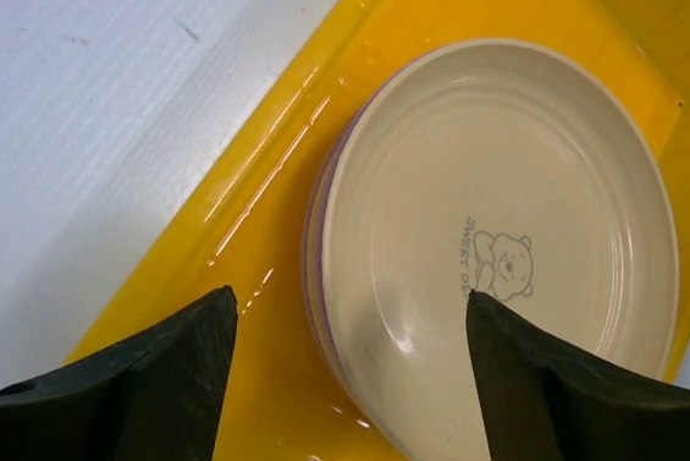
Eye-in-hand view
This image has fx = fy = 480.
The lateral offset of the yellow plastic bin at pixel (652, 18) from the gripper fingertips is 18.8 centimetres to the right.
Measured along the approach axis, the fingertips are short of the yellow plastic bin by 22.5 centimetres.
